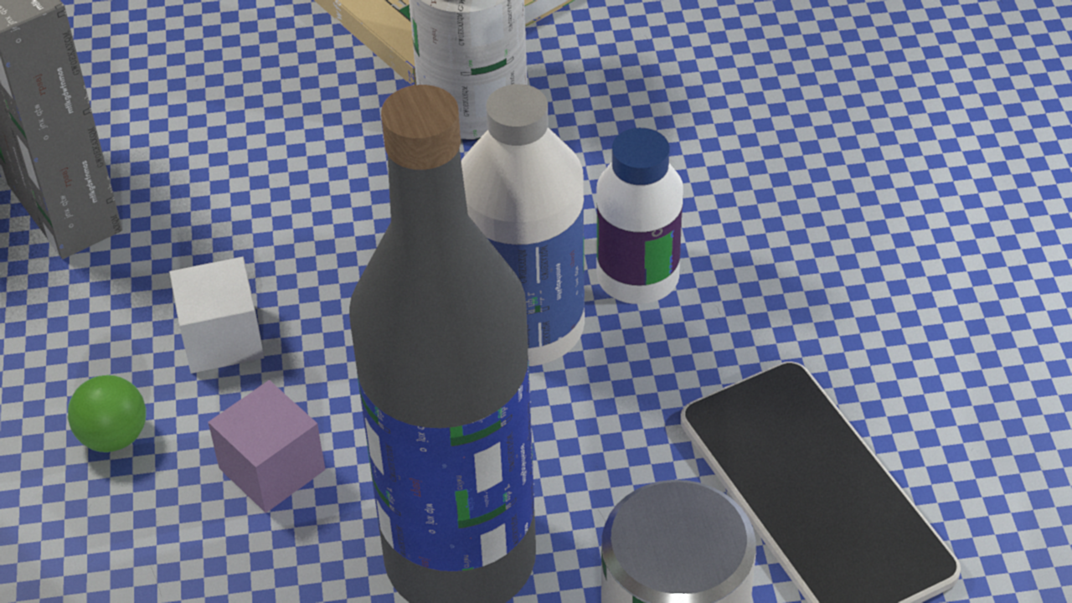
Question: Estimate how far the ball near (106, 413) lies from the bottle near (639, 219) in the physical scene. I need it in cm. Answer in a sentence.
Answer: They're about 29.2 cm apart.

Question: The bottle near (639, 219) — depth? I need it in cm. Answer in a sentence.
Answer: That's 106.4 cm.

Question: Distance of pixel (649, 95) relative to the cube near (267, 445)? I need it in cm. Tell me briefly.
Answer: Roughly 35.6 cm.

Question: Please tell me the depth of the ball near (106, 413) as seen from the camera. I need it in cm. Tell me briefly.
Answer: About 102.8 cm from the camera.

